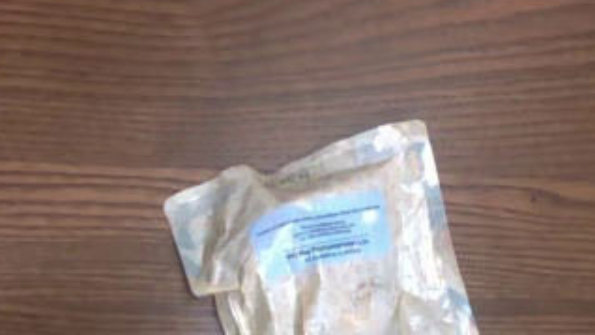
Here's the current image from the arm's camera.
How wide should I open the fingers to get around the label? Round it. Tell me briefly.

Close to 3 cm.

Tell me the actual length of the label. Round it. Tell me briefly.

Looks like 7 cm.

